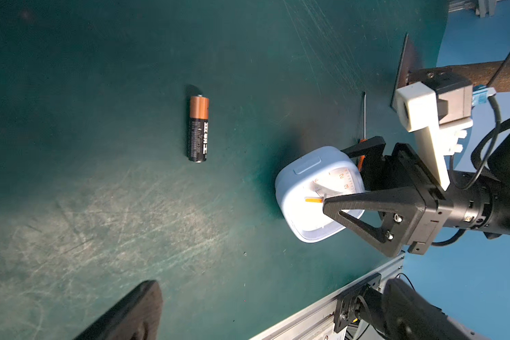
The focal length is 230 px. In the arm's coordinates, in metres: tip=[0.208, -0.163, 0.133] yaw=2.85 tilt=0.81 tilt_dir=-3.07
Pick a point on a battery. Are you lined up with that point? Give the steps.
Battery: pixel (198, 128)
Going straight down, the gripper lands at: (166, 196)
Gap right in the image ≈ 0.025 m
Gap up in the image ≈ 0.048 m
Image right, in the arm's axes = (cos(yaw), sin(yaw)) = (cos(2.85), sin(2.85)) = (-0.958, 0.287)
Image up, in the arm's axes = (-sin(yaw), cos(yaw)) = (-0.287, -0.958)
Move = gap right × image right + gap up × image up = 0.025 × (-0.958, 0.287) + 0.048 × (-0.287, -0.958) = (-0.038, -0.039) m
Target = tip + move = (0.208, -0.163) + (-0.038, -0.039) = (0.170, -0.202) m
Distance to move = √((-0.038)² + (-0.039)²) = 0.054 m
Lined up (within 0.02 m)? 0.054 ≥ 0.02, so no
